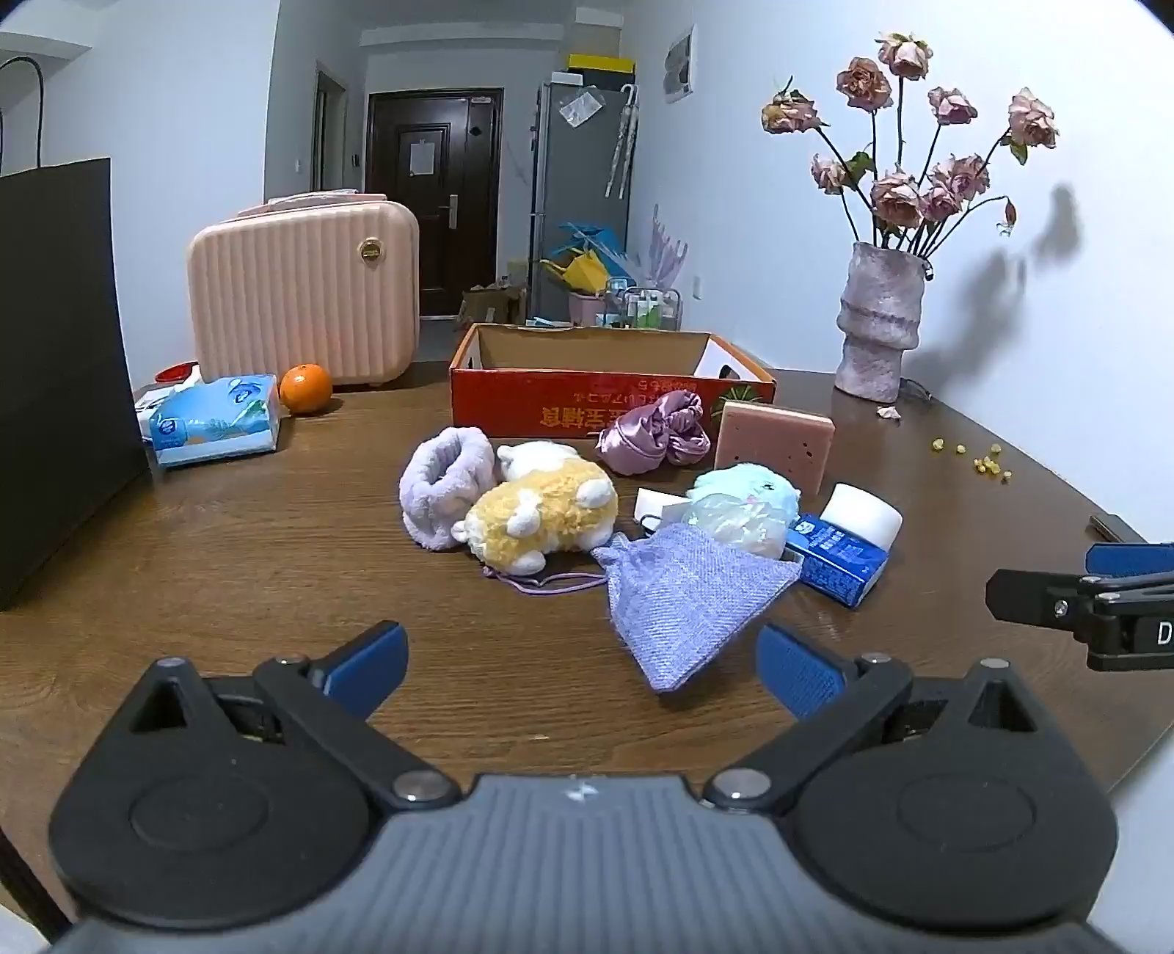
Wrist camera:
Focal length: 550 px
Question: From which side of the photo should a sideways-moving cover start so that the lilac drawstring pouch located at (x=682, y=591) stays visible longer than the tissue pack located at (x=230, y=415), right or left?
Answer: left

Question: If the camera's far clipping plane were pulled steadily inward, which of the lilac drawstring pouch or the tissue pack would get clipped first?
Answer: the tissue pack

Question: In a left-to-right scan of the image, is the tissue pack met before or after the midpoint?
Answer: before

